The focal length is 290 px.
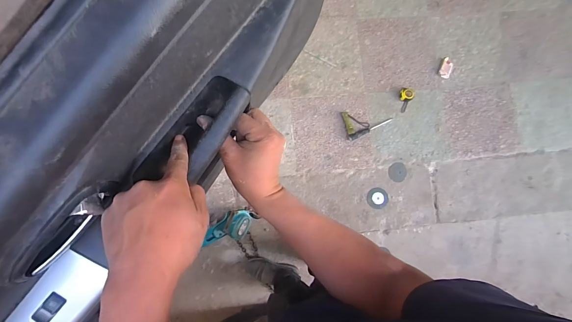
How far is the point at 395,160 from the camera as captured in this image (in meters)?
1.476

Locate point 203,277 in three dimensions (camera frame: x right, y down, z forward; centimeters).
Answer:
(-39.7, 56.3, 141.1)

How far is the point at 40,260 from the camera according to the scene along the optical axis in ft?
0.972

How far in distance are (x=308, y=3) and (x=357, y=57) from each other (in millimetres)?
1156

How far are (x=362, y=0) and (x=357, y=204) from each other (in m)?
1.080

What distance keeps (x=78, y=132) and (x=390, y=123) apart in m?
1.435

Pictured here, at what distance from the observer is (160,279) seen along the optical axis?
0.888 ft

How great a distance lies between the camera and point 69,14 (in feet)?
0.681

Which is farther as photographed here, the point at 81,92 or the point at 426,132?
the point at 426,132

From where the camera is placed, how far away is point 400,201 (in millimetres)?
1450

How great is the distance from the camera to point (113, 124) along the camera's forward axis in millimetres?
268

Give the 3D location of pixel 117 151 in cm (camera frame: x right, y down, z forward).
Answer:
(-17.5, -0.9, 30.4)

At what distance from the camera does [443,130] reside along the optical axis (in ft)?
4.883

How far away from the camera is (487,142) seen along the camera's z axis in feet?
4.908

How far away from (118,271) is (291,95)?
128.1 cm

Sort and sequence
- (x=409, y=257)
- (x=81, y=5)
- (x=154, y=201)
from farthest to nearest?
(x=409, y=257), (x=154, y=201), (x=81, y=5)

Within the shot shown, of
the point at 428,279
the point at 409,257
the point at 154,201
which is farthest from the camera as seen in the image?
the point at 409,257

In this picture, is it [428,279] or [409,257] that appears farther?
[409,257]

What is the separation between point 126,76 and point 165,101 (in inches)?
3.71

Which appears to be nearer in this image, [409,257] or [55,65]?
[55,65]

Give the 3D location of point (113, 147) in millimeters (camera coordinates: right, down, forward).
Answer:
(-172, -14, 291)

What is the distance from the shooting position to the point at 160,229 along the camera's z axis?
28.1cm

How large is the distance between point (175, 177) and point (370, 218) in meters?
1.291
